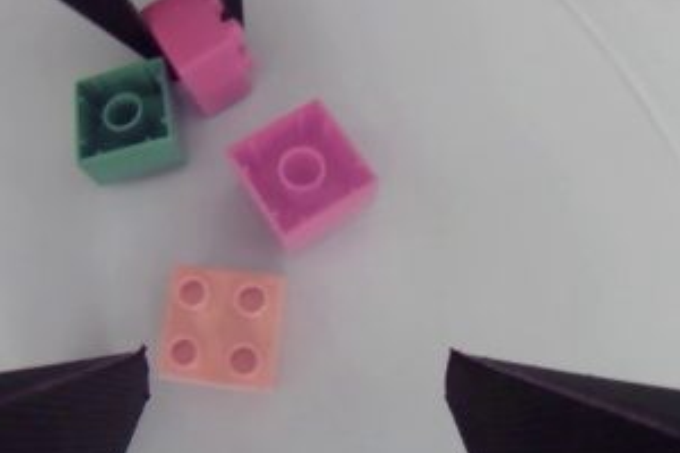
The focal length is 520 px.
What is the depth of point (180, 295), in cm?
13.5
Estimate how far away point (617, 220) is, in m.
0.16
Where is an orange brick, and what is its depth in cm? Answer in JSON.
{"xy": [223, 329], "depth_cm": 13.4}
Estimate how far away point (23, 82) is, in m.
0.18
